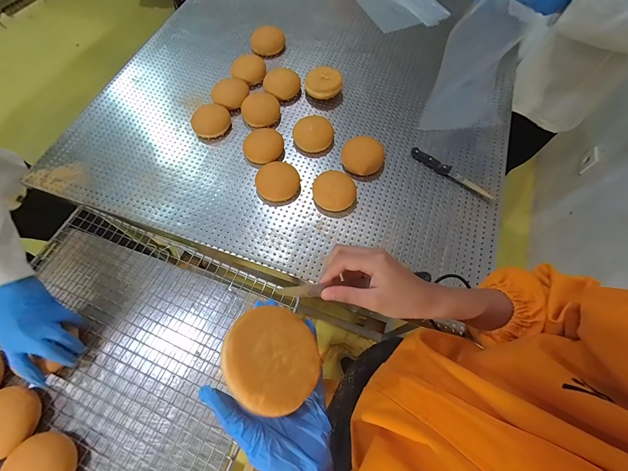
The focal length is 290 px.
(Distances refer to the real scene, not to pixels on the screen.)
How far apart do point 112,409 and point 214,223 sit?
0.37 meters

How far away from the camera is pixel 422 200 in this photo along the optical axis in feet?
2.16

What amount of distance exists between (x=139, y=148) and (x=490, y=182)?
85.6 centimetres

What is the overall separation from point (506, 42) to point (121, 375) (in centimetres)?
113.9

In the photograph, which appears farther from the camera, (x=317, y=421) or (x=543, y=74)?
(x=543, y=74)

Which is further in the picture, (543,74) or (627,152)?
(627,152)

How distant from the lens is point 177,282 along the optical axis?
573 millimetres

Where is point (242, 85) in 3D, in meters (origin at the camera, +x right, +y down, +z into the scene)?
(-0.194, -0.409, 0.791)

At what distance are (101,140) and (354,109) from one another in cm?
67.0

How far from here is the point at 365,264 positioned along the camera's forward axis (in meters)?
0.30

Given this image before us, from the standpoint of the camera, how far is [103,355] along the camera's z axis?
1.705 feet

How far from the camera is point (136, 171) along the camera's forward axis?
699 millimetres

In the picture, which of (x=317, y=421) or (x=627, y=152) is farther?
(x=627, y=152)

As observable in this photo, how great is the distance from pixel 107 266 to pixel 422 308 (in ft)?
1.99

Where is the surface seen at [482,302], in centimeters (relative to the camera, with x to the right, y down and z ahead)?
(18.5, 7.3, 31.7)

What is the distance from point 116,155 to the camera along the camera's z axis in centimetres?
72.6

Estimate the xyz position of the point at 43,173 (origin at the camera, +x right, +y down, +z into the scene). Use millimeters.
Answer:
(-638, -146, 684)

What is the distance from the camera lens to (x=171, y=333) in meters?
0.54

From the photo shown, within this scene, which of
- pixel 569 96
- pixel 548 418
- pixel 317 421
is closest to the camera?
pixel 548 418

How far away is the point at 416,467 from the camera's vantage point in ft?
0.77

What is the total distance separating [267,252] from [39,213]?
0.96 meters

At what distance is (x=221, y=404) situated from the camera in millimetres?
259

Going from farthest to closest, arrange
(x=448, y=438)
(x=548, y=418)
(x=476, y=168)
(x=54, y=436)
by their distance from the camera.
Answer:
(x=476, y=168) > (x=54, y=436) > (x=448, y=438) > (x=548, y=418)
